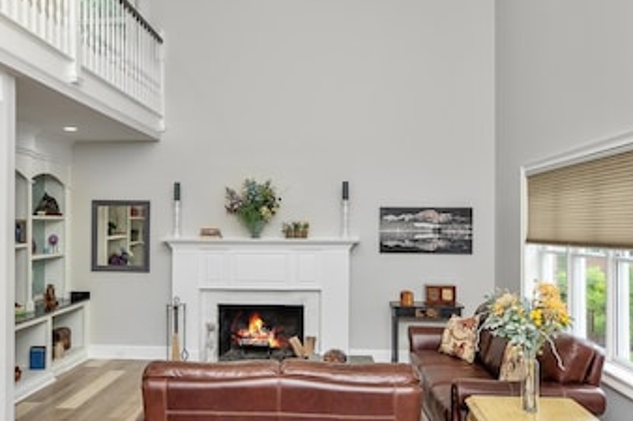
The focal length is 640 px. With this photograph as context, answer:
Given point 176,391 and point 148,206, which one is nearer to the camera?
point 176,391

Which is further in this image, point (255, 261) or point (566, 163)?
point (255, 261)

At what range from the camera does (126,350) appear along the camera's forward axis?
25.2 ft

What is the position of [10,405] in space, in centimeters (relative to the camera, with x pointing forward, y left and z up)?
(430, 210, -134)

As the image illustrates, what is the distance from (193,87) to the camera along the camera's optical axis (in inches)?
302

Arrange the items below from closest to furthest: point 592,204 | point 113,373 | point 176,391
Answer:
1. point 176,391
2. point 592,204
3. point 113,373

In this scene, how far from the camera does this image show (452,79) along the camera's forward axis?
24.9 ft

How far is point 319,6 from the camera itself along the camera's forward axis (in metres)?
7.65

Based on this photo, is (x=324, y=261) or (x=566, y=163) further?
(x=324, y=261)

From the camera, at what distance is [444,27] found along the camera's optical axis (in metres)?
7.59

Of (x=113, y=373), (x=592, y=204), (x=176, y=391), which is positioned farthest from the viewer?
(x=113, y=373)

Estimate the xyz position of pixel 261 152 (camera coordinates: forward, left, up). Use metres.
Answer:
(7.63, 0.66, 0.69)

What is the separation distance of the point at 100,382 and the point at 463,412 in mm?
4041

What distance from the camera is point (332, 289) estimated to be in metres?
7.36

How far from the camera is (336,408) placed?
10.6ft

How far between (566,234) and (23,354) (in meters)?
5.30

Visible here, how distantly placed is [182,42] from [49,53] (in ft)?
10.5

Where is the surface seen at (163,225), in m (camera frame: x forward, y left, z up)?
(7.69, 1.85, -0.18)

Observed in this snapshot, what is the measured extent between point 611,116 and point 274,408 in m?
2.99

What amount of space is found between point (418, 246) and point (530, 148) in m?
1.85

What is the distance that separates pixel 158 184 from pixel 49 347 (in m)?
2.24

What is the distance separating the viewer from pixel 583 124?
4.94 metres

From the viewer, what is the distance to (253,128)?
7.65m
